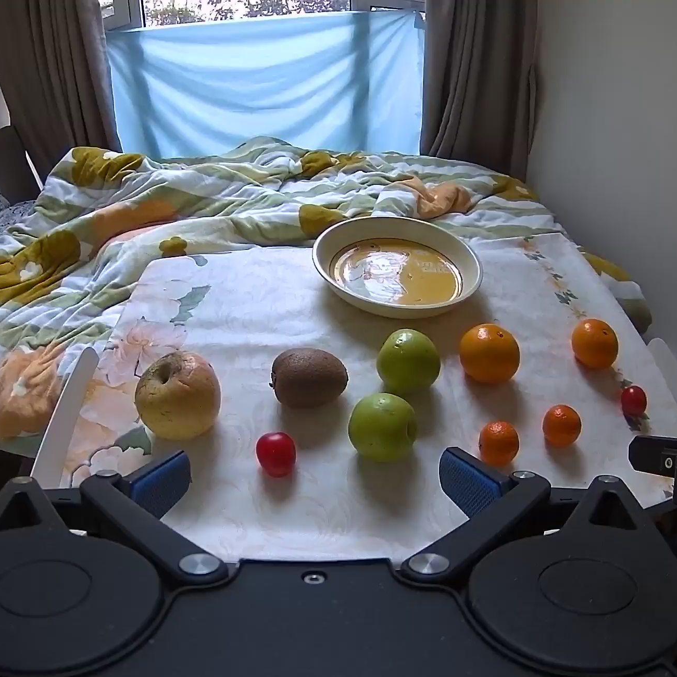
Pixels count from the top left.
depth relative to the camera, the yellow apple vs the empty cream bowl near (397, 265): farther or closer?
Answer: closer
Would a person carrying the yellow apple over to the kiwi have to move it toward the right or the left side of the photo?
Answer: right
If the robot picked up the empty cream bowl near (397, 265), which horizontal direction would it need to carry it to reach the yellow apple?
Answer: left
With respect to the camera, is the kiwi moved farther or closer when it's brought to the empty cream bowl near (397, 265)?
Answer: farther
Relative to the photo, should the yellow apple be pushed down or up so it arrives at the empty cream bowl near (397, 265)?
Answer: up
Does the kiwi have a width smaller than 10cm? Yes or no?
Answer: Yes
